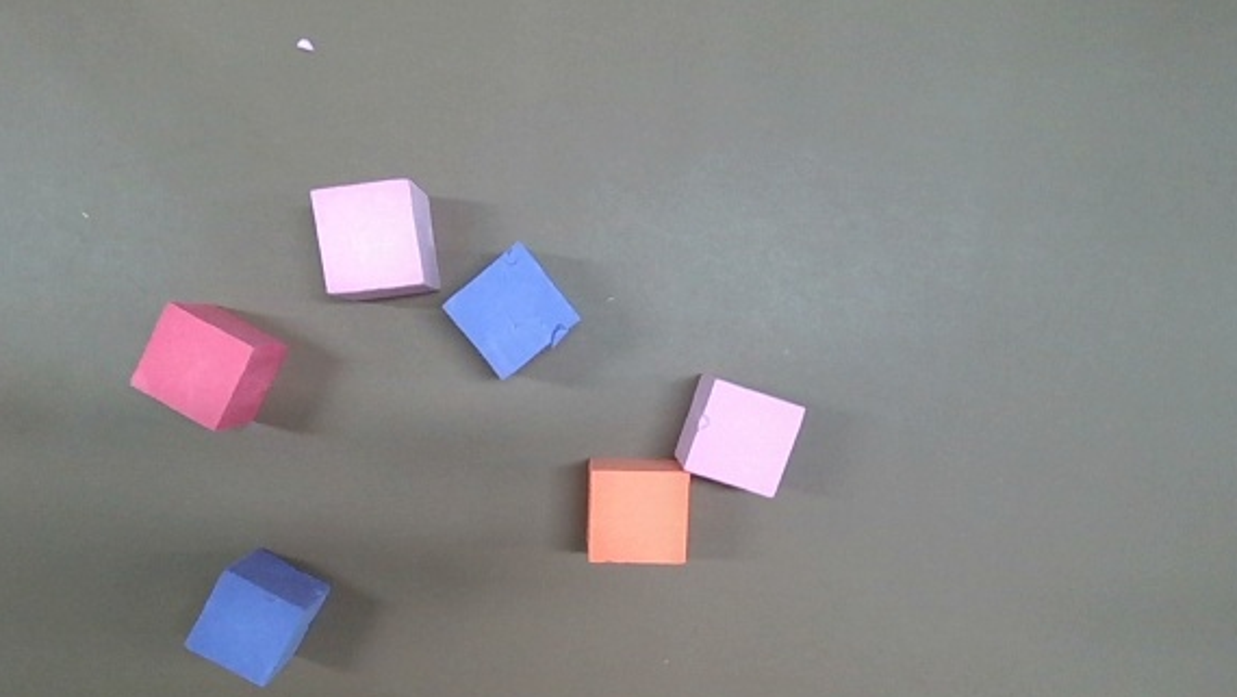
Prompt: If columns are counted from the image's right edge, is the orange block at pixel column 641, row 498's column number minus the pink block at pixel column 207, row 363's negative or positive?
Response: Negative

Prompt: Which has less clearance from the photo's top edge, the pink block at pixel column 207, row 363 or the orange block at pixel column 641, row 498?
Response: The pink block

